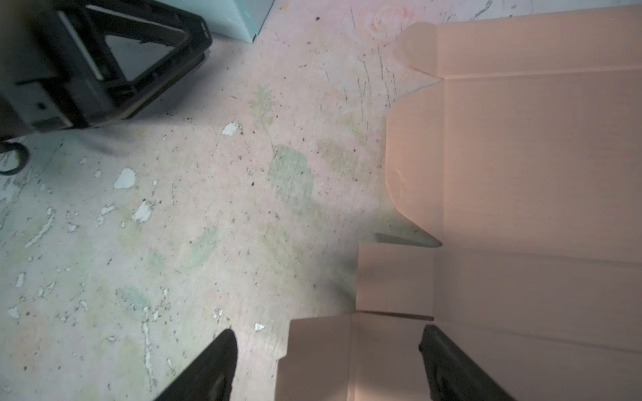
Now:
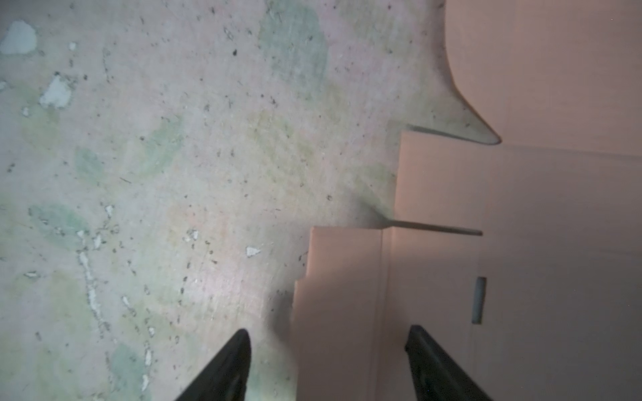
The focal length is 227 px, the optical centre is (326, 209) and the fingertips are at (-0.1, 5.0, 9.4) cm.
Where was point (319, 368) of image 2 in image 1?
out of view
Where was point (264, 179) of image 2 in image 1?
[269, 271]
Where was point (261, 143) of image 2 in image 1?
[268, 245]
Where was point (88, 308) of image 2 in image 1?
[144, 366]
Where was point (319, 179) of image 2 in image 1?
[307, 272]
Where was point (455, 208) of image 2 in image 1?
[408, 298]
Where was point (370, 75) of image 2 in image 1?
[342, 196]
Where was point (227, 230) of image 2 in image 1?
[242, 309]
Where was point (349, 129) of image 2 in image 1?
[328, 235]
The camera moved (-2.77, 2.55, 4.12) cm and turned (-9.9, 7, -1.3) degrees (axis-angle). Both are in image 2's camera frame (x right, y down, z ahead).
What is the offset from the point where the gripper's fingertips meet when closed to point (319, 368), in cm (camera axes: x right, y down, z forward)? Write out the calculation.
Match in image 1: out of view, so can't triangulate
Depth ≈ 8.8 cm
Right of the camera ≈ -0.3 cm
Down from the camera ≈ 5.8 cm
Offset = (right, down, depth) - fingertips = (-0.3, 5.8, 8.8) - (-0.1, 5.0, 9.4) = (-0.2, 0.8, -0.6) cm
Is that point where the fingertips would close? yes
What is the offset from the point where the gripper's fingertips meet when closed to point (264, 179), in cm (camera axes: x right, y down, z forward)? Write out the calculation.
Match in image 1: (269, 271)
Lens distortion: small, but non-square pixels can throw off triangulation
Depth ≈ 11.0 cm
Right of the camera = (x - centre x) * depth / focal length = (264 - 326) * 11.0 / 227 = -3.0 cm
Down from the camera = (y - centre y) * depth / focal length = (179 - 209) * 11.0 / 227 = -1.5 cm
Offset = (right, down, depth) - fingertips = (-3.0, -1.5, 11.0) - (-0.1, 5.0, 9.4) = (-2.9, -6.5, 1.6) cm
Is that point where the fingertips would close? no
